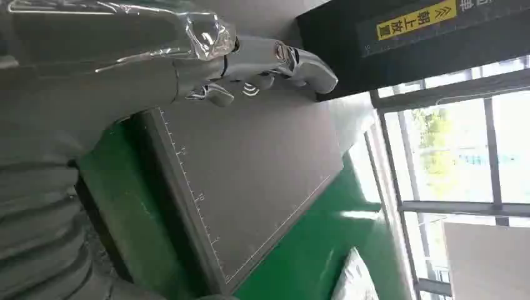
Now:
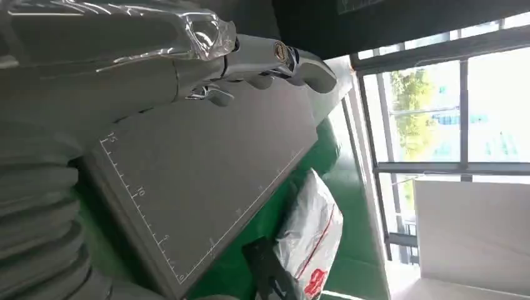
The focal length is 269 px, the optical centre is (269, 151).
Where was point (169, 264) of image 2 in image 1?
[217, 262]
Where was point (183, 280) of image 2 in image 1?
[229, 280]
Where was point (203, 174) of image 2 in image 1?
[247, 188]
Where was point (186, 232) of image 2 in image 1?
[232, 237]
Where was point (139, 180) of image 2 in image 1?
[199, 187]
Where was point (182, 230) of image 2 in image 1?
[229, 234]
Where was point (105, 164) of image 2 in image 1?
[177, 171]
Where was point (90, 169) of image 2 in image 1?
[167, 174]
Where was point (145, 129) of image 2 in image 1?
[206, 146]
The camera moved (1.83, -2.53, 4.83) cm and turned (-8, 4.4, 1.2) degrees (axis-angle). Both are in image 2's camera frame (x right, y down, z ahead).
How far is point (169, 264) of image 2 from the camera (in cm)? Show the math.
Match in image 1: (217, 262)
Lens distortion: small
Corrected for the turn = (217, 262) rotated by (8, -4.4, -1.2) degrees = (200, 223)
Disparity in y = 223 - 264 = -41 px
Pixels from centre = 223 - 151 = 72 px
Depth = (focal length × move down - pixels from centre × move ahead) / disparity = (269 × (-2.53) - 72 × 4.83) / (-41) = (-680.57 - 347.76) / (-41) = -1028.33 / (-41) = 25.1 cm
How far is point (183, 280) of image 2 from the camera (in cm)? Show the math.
Match in image 1: (229, 280)
Lens distortion: small
Corrected for the turn = (229, 280) rotated by (8, -4.4, -1.2) degrees = (213, 239)
Disparity in y = 239 - 280 = -41 px
Pixels from centre = 239 - 151 = 88 px
Depth = (focal length × move down - pixels from centre × move ahead) / disparity = (269 × (-2.53) - 88 × 4.83) / (-41) = (-680.57 - 425.04) / (-41) = -1105.61 / (-41) = 27.0 cm
